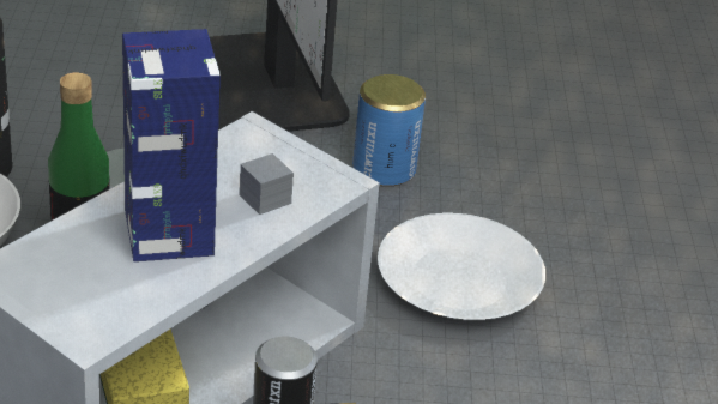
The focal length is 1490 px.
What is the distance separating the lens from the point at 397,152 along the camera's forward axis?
5.499 ft

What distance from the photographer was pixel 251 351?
1.446 meters

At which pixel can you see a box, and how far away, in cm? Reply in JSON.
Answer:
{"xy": [170, 143], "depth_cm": 121.4}

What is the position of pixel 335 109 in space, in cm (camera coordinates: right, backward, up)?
(-2.9, -181.0, 11.2)

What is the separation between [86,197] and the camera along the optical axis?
1.458m

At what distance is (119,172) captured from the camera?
1.630 meters

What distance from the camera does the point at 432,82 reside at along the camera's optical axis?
6.224ft

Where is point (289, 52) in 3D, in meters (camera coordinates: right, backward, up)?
(-0.085, -1.812, 0.183)

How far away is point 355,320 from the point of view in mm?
1490

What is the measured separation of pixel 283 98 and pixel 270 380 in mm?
626

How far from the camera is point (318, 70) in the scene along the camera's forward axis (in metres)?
1.589

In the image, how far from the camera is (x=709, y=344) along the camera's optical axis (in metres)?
1.534

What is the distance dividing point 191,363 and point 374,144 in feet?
1.233
